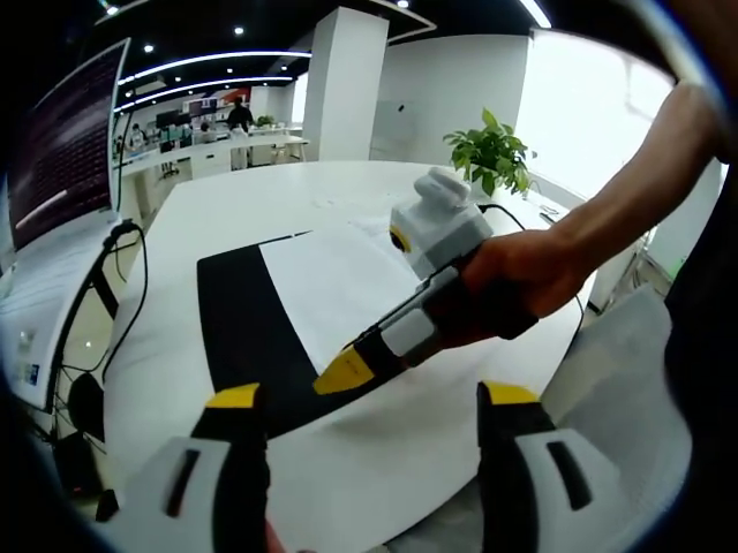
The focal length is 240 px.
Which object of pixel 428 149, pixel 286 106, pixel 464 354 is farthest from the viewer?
pixel 286 106

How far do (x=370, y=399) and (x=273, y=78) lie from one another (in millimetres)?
7855

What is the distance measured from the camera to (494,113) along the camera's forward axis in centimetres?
198.3

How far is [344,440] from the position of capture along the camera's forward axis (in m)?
0.17

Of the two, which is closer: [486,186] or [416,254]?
[416,254]

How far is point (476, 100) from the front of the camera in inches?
81.35

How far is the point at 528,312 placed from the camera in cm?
16.3

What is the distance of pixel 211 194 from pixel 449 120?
112.96 inches

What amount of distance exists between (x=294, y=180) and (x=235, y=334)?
0.66m

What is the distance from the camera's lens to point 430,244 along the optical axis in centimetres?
18.4

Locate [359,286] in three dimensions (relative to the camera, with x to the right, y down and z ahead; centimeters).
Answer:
(-1.7, 1.3, 33.2)

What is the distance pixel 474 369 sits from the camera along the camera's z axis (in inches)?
9.48

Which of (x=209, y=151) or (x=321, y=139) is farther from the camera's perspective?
(x=321, y=139)

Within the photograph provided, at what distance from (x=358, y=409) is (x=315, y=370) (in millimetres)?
58

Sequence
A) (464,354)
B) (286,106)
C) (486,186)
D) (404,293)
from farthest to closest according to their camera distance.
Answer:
1. (286,106)
2. (486,186)
3. (404,293)
4. (464,354)

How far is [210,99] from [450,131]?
4.51 m

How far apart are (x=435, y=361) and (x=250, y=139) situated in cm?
290.0

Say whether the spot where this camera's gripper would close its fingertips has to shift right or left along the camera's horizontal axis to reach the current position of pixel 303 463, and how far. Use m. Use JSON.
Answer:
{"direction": "left", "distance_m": 0.057}

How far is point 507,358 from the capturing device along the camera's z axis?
0.25 meters

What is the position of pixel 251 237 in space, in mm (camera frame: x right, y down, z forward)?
(-225, -73, 414)

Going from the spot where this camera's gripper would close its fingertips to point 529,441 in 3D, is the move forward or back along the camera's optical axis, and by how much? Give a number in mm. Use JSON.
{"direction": "back", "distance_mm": 63}

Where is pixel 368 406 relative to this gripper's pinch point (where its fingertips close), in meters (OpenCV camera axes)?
(-0.006, 0.059, 0.083)

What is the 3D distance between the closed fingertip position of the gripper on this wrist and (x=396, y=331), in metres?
0.06

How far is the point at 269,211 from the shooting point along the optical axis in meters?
0.52

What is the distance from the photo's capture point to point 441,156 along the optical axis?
2717 millimetres

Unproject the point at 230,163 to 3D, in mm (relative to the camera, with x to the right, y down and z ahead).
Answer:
(-1332, -1073, 1821)

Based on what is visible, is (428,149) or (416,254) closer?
(416,254)
